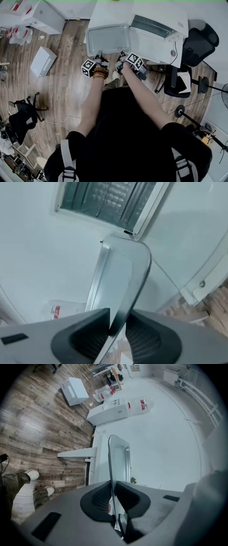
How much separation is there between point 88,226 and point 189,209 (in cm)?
22.8

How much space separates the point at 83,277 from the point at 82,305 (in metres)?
0.491

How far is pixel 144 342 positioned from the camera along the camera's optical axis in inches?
2.94

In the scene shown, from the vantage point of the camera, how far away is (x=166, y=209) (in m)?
0.171

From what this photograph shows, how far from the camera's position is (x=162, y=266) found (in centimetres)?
17.1

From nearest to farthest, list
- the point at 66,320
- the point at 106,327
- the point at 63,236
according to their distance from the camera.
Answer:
the point at 66,320, the point at 106,327, the point at 63,236

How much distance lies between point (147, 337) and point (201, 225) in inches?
6.41

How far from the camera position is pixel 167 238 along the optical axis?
166 millimetres

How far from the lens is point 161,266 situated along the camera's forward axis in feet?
0.570

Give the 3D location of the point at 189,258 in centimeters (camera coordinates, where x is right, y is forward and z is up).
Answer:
(11.4, 12.1, 1.9)

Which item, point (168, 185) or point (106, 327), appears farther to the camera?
point (168, 185)

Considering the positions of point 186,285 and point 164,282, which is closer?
point 186,285

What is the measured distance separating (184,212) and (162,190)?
0.091 m

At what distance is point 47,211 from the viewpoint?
48.4cm

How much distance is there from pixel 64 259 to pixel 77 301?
0.651 metres

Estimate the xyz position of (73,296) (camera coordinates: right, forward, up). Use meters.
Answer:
(-0.481, 1.105, -0.291)

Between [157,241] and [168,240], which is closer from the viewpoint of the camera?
[168,240]

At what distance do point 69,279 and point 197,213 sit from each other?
3.311 ft

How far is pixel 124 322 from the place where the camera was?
0.319ft

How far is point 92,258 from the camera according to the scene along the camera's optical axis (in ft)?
2.511

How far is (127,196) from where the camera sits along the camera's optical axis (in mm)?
324

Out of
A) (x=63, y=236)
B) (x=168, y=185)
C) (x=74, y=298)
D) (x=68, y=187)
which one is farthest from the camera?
(x=74, y=298)

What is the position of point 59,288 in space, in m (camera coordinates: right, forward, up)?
(-0.600, 0.993, -0.182)
